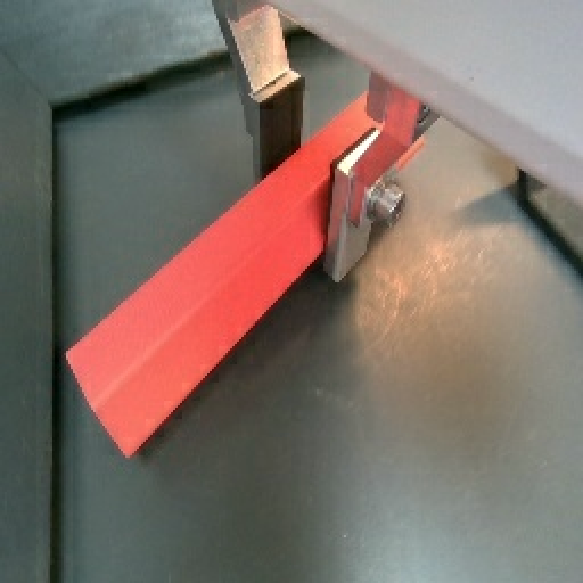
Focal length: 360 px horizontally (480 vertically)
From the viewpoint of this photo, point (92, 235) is 16.5 cm away.
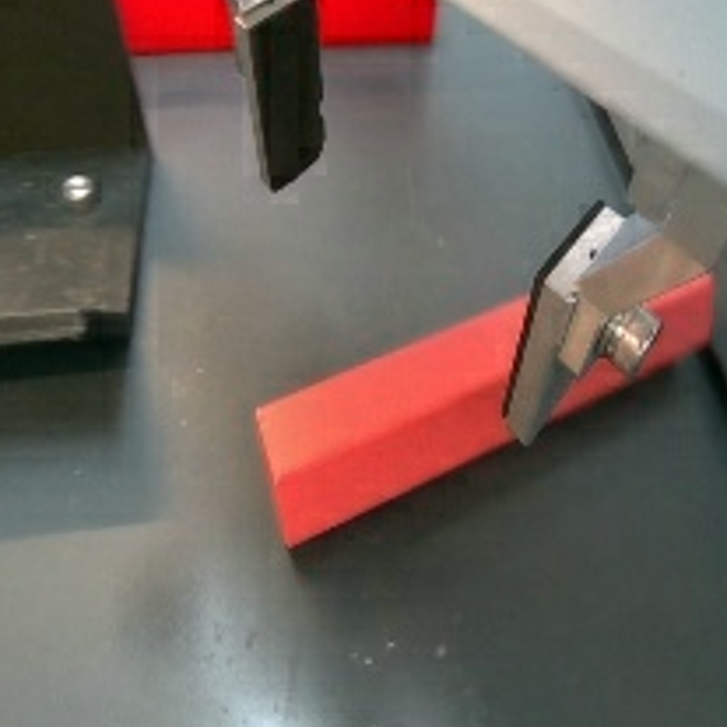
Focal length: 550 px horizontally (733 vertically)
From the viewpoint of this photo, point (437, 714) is 14.2 cm away.
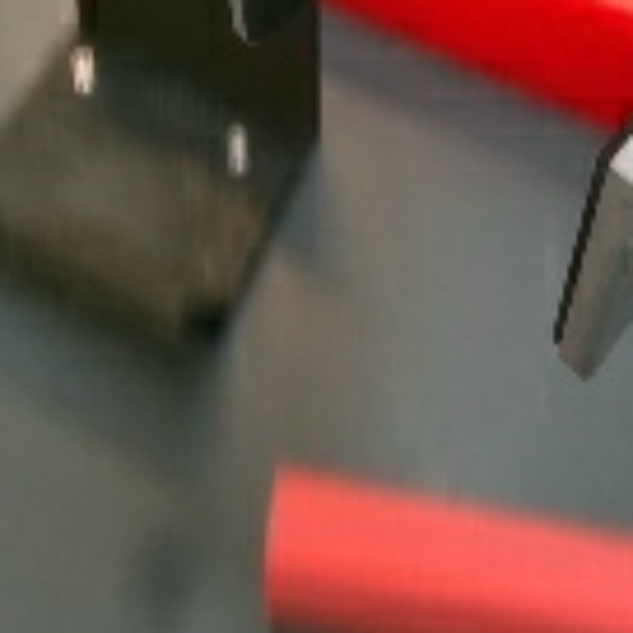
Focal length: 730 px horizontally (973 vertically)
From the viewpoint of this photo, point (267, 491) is 25.4 cm away.
